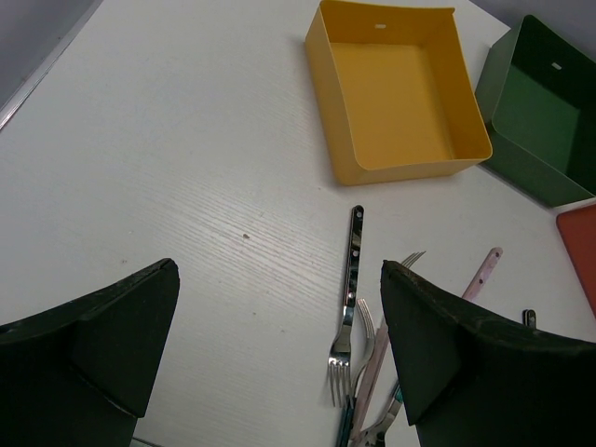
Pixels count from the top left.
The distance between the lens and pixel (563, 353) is 2 in.
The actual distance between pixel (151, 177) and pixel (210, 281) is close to 5 in.
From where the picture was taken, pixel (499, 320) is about 3 in away.
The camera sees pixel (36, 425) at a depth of 3 in.
